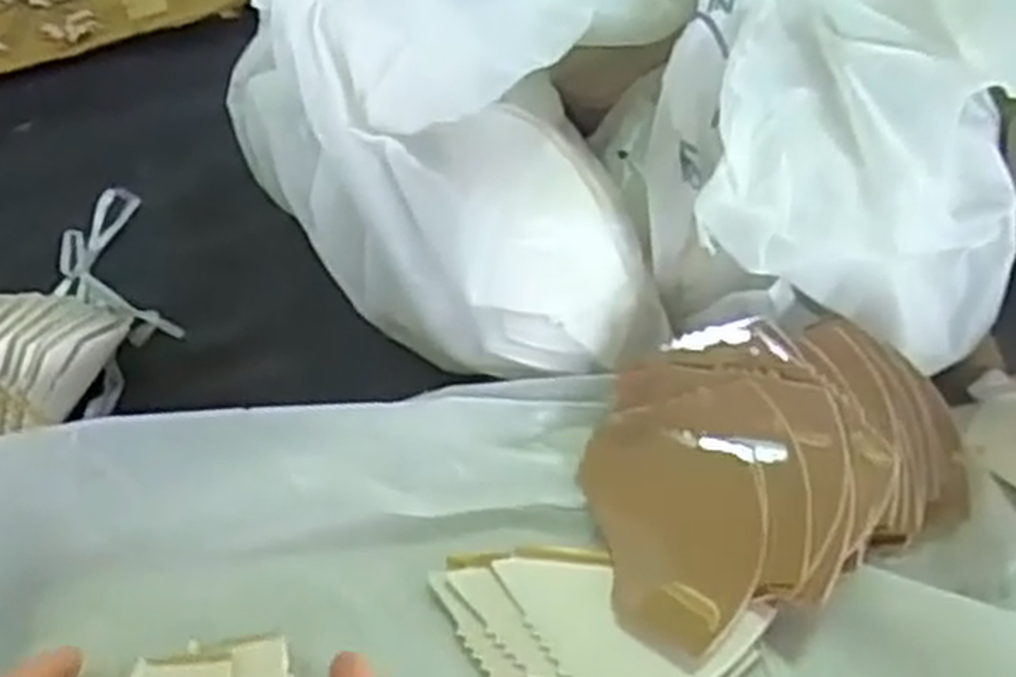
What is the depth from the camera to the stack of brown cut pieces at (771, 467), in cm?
44.1
